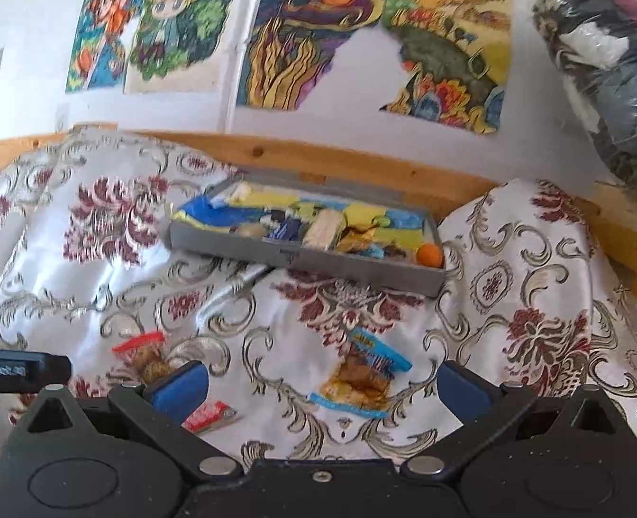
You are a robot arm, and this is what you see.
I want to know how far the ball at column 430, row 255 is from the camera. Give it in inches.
16.2 in
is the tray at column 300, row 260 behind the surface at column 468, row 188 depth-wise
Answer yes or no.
No
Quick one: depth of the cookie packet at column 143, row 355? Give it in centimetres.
30.1 cm
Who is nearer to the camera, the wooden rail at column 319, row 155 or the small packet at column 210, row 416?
The small packet
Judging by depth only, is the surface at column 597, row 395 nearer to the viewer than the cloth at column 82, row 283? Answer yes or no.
Yes
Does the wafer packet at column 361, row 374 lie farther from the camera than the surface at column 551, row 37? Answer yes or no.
No
